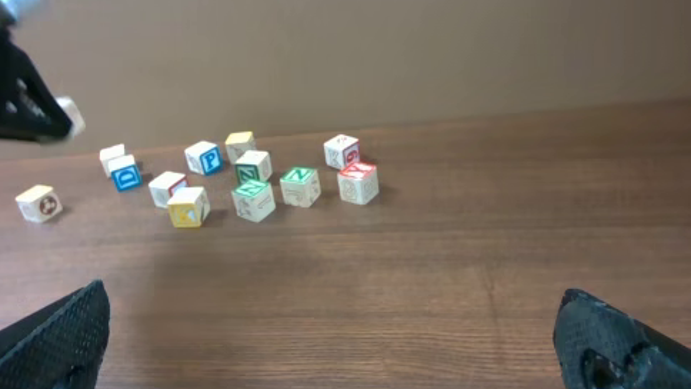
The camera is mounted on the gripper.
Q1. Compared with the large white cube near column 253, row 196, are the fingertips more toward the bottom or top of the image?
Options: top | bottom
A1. bottom

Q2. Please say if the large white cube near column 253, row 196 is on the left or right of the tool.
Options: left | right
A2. left

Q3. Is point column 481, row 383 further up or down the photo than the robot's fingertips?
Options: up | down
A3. down

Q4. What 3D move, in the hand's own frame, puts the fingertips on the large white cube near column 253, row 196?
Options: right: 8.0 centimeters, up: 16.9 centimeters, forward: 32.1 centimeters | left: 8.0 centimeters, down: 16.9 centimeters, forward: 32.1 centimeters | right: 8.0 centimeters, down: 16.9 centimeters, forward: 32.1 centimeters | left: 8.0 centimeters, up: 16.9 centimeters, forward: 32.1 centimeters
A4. left: 8.0 centimeters, down: 16.9 centimeters, forward: 32.1 centimeters

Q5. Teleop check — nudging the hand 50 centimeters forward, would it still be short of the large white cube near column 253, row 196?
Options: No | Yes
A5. No

